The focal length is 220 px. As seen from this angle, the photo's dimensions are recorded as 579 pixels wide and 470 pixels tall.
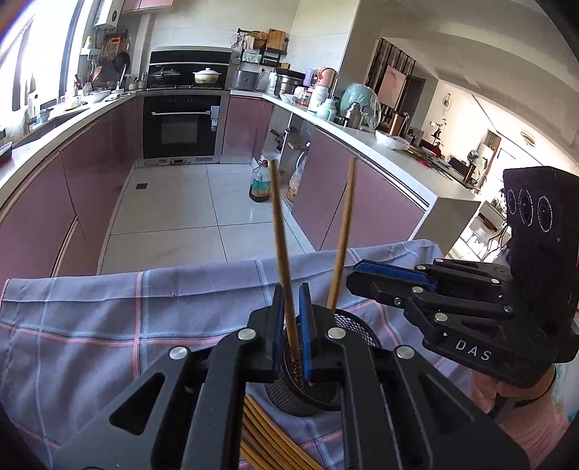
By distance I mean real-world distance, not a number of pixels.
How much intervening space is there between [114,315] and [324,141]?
3.873ft

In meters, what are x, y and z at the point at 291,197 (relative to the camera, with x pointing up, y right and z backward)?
(0.270, -0.001, -1.650)

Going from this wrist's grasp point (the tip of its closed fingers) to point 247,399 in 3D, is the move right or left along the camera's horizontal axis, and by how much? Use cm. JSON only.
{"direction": "left", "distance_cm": 4.4}

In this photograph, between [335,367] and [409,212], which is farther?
[409,212]

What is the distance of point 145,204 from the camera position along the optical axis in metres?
1.438

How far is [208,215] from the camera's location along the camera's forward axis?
1.532 metres

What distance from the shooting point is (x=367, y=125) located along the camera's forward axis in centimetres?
142.2

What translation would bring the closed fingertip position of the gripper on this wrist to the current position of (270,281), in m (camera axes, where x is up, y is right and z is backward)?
(-0.031, -0.028, -0.170)

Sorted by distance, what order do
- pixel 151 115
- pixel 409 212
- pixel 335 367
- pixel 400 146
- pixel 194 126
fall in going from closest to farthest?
pixel 335 367
pixel 409 212
pixel 400 146
pixel 151 115
pixel 194 126

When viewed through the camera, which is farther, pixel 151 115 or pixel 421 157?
pixel 151 115

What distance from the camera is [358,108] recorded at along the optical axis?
1145 millimetres

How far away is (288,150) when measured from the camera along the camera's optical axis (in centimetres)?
163.4

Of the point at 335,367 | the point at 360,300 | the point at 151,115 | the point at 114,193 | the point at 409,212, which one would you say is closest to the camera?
the point at 335,367

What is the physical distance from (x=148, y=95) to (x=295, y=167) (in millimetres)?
1525

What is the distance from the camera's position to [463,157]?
3665 mm

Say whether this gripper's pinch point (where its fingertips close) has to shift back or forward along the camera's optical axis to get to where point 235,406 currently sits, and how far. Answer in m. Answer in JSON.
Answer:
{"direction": "back", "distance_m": 0.079}

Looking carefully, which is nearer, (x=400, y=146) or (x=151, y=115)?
(x=400, y=146)

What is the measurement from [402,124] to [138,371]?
4.612ft

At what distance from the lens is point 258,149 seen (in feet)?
7.125

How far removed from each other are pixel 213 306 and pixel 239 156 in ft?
7.308

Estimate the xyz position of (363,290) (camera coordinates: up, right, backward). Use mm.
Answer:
(-39, 49, -144)

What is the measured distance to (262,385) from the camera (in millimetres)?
194

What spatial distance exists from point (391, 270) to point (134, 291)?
0.279m

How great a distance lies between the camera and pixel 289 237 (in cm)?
156.5

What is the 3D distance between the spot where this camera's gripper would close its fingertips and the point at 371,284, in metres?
0.055

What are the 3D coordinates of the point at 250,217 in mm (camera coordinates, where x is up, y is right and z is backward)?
(123, -303, -1626)

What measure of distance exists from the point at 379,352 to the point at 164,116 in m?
2.262
